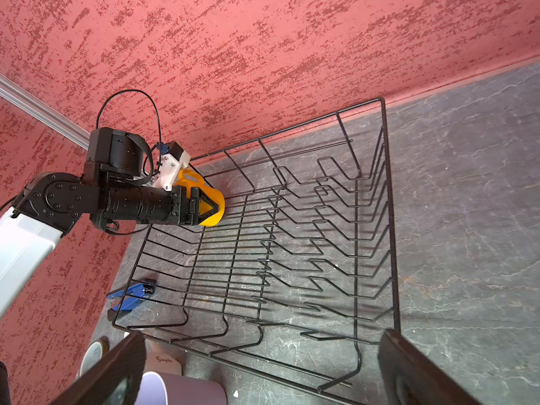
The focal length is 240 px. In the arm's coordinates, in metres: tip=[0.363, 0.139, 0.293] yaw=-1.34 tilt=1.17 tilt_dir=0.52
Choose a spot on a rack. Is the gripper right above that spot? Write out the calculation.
Rack: at (306, 235)
Spot straight below the gripper: (388, 372)
Offset right in the image ≈ -0.076 m
Offset up in the image ≈ 0.192 m
Image right, in the arm's axes = (cos(yaw), sin(yaw)) = (cos(-1.34), sin(-1.34)) = (0.229, -0.973)
Image up, in the arm's axes = (-sin(yaw), cos(yaw)) = (0.973, 0.229)
Move = offset right × image right + offset up × image up = -0.076 × (0.229, -0.973) + 0.192 × (0.973, 0.229) = (0.169, 0.118) m
Goal = tip + move = (0.363, 0.139) + (0.169, 0.118) = (0.532, 0.257) m
Length of the move = √(0.169² + 0.118²) = 0.206 m
Lined up (within 0.02 m)? 0.206 ≥ 0.02, so no
